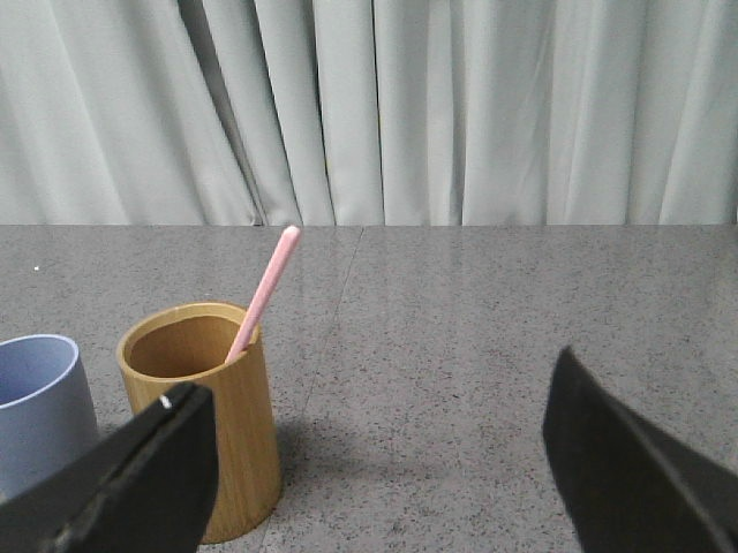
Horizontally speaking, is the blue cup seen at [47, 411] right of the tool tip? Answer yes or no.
No
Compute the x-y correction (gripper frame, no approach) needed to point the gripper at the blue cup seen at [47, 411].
Left 20 cm; down 13 cm
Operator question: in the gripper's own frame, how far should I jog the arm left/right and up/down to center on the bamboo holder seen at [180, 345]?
Left 13 cm; down 11 cm
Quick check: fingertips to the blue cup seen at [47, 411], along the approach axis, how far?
19 cm
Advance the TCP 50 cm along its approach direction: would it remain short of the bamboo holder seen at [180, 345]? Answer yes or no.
No
